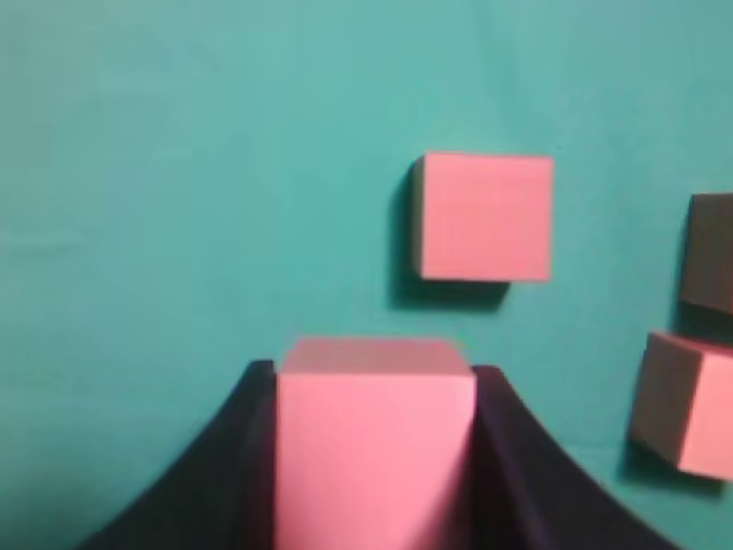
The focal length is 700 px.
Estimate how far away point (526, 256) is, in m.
0.168
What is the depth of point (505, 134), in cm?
19.5
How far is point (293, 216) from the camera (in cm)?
19.4
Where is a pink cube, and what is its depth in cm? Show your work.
Pixel: (375, 412)
Opposite edges: (277, 457), (466, 457)
Span in pixels = 466 - 277 = 189 px
True span: about 2.8 cm
Distance = focal length * true span / span in pixels = 700 * 2.8 / 189 = 10.4 cm
